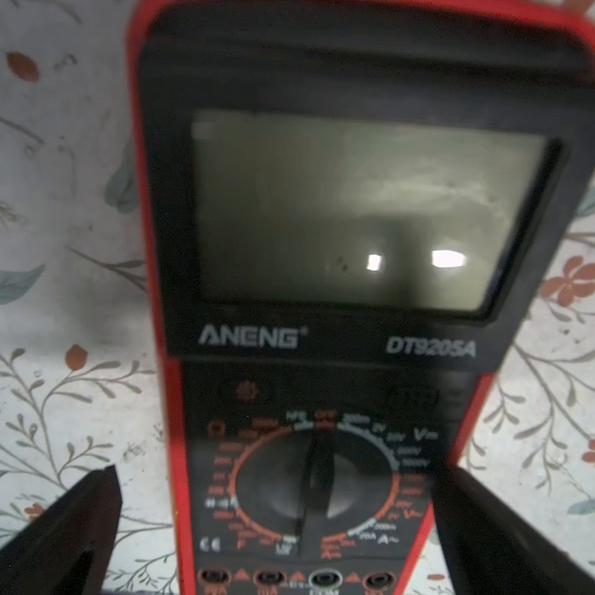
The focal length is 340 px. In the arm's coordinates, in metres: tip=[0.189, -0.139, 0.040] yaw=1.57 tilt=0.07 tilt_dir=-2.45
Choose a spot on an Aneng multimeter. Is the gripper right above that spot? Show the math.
Aneng multimeter: pixel (369, 142)
Spot straight below the gripper: (271, 480)
Error right in the image ≈ 0.018 m
Error up in the image ≈ 0.083 m
Image right, in the arm's axes = (cos(yaw), sin(yaw)) = (cos(1.57), sin(1.57)) = (0.001, 1.000)
Image up, in the arm's axes = (-sin(yaw), cos(yaw)) = (-1.000, 0.001)
Move = error right × image right + error up × image up = 0.018 × (0.001, 1.000) + 0.083 × (-1.000, 0.001) = (-0.083, 0.018) m
Target = tip + move = (0.189, -0.139) + (-0.083, 0.018) = (0.106, -0.121) m
Length of the move = √((-0.083)² + 0.018²) = 0.085 m
Lined up (within 0.02 m)? 0.085 ≥ 0.02, so no
